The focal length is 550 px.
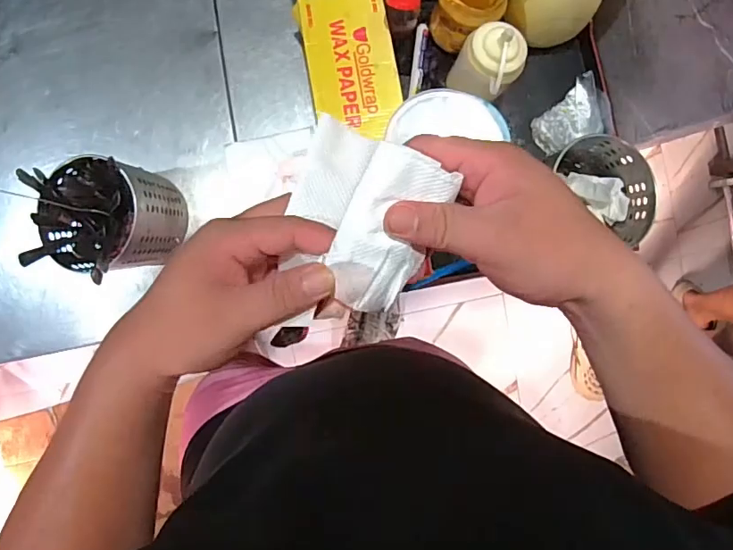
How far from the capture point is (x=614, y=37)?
1.824ft

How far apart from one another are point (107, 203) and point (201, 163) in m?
0.159

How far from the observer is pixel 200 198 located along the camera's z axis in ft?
2.171

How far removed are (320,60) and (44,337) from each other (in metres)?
0.501

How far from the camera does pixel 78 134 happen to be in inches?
24.52

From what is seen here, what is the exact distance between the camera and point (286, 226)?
0.340 metres

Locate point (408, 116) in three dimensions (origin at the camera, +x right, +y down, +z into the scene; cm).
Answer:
(4.1, -15.8, 53.0)

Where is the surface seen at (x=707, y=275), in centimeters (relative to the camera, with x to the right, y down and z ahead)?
(101.7, -3.0, 141.8)

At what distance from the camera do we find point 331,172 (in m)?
0.353

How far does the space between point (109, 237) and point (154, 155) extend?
16.1 cm

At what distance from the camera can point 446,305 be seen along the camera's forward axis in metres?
1.449

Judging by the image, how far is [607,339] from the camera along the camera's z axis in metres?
0.318

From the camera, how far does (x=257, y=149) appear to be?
0.553 metres

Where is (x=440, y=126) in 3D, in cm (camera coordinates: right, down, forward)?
(7.2, -14.9, 52.9)

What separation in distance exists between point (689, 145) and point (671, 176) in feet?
0.381

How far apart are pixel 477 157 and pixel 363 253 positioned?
0.280ft

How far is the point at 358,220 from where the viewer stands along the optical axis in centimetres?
30.9
